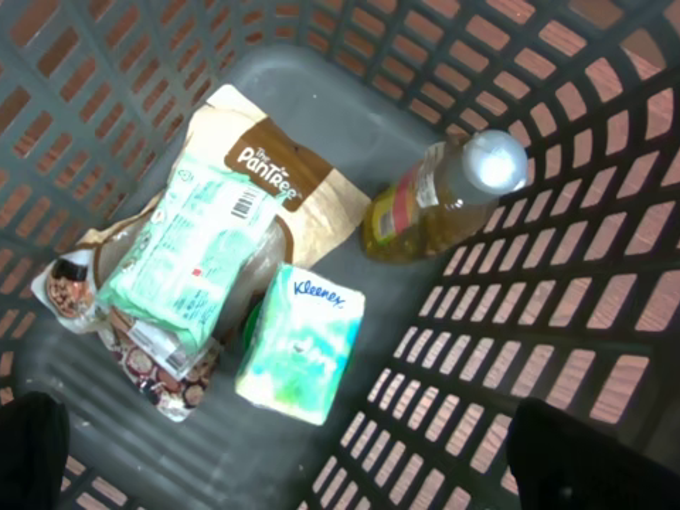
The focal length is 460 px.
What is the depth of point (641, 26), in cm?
22.0
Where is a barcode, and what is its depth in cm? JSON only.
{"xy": [242, 206], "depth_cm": 31.9}
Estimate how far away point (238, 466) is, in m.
0.34
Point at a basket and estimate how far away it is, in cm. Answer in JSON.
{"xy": [10, 105], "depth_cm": 20.4}
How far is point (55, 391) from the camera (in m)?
0.34
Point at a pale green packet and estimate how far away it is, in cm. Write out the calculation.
Pixel: (167, 285)
Endpoints: (150, 320), (237, 174)
Apparent size = √((237 − 150)² + (320 − 174)²) = 170 px
Physical size ≈ 11.8 cm
Distance = focal length × physical size / apparent size = 460 × 11.8 / 170 = 31.9 cm
